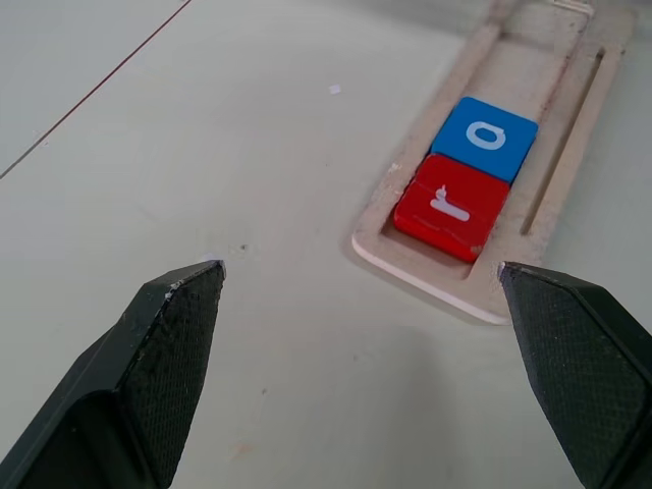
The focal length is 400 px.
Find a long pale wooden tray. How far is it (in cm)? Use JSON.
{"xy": [542, 60], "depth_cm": 17.1}
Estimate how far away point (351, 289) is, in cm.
13.5
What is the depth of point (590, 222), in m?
0.139
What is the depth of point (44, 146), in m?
0.166
